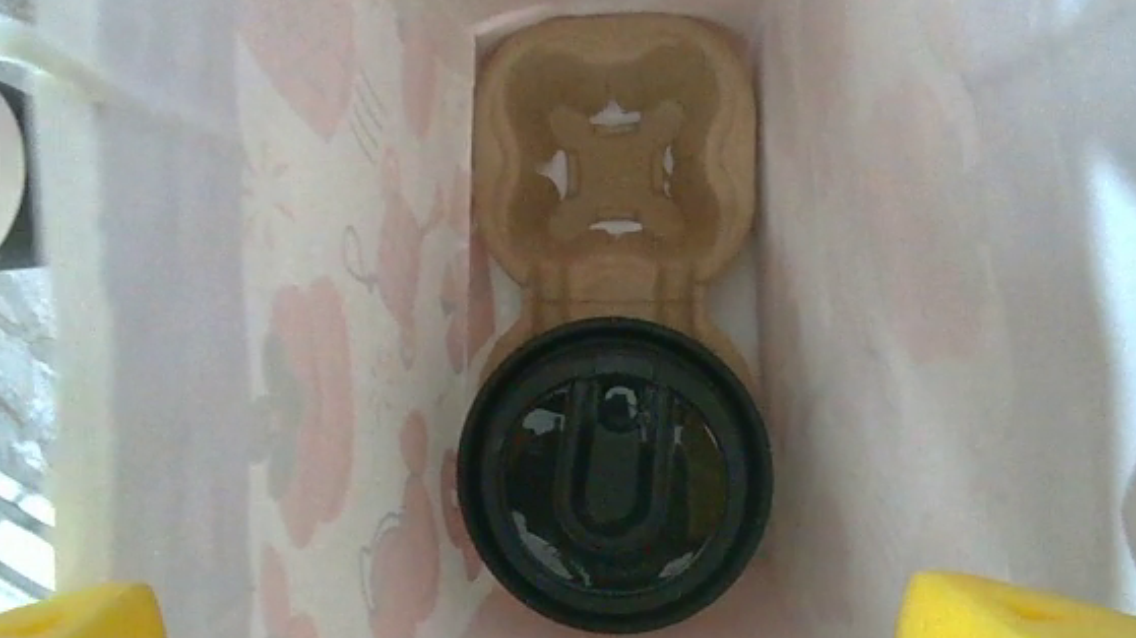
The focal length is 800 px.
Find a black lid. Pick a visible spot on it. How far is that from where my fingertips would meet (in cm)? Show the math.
Where the fingertips would meet: at (532, 616), depth: about 9.3 cm
Black lid: at (616, 466), depth: about 21.5 cm
Ahead = object depth - fingertip depth = 21.5 - 9.3 = 12.2 cm
Right of the fingertips: about 2.4 cm
Down from the fingertips: about 0.5 cm
Distance = sqrt(ahead^2 + right^2 + down^2) = sqrt(12.2^2 + 2.4^2 + 0.5^2) = 12.4 cm
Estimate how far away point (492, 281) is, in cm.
34.6
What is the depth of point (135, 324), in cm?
11.1
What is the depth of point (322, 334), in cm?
17.6
